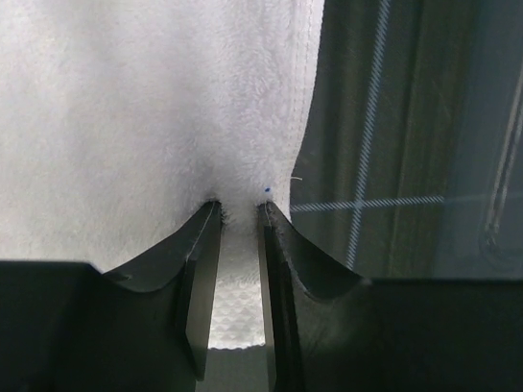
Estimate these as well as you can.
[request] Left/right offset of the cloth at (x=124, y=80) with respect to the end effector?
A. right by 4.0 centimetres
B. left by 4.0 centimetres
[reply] B
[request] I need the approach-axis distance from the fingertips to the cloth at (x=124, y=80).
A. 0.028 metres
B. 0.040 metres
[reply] A
